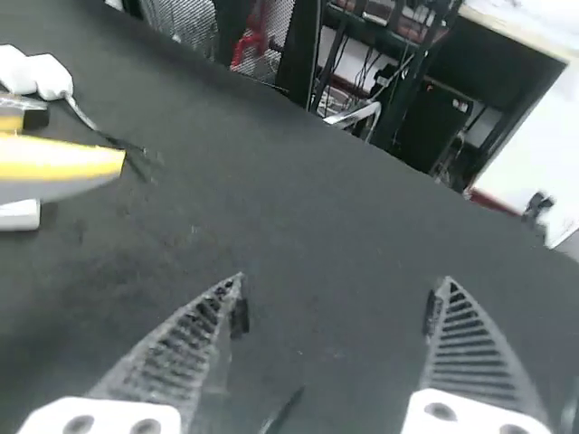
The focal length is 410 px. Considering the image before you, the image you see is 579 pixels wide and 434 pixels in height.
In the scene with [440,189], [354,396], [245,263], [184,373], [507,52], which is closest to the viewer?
[184,373]

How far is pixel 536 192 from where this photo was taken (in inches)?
63.94

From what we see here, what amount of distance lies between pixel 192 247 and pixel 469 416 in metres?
0.259

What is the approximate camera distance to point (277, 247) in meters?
0.330

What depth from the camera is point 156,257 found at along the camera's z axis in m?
0.296

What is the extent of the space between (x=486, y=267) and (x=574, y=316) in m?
0.084

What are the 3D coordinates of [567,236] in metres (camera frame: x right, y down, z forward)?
(1.076, 0.097, 1.565)

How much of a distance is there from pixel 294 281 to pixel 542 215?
1.658 metres

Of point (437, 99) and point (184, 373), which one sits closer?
point (184, 373)

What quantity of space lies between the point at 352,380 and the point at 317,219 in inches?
5.48

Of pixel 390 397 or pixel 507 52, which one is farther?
pixel 507 52

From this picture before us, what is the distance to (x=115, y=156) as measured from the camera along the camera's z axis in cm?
20.0

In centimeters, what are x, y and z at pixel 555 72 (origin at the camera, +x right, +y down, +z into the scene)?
(94.4, -48.1, 142.9)

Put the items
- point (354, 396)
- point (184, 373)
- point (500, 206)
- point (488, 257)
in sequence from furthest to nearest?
point (500, 206) > point (488, 257) > point (354, 396) > point (184, 373)

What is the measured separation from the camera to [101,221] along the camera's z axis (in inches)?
12.04

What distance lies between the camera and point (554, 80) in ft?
4.731

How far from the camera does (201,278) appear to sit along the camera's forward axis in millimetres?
294

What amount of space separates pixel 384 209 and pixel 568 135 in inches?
57.41

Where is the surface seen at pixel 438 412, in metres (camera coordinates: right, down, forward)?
(0.028, 0.037, 0.075)

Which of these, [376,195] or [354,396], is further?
[376,195]

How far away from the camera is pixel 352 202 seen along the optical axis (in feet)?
1.270

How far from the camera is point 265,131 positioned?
0.430 m

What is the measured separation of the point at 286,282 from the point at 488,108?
161.7 centimetres
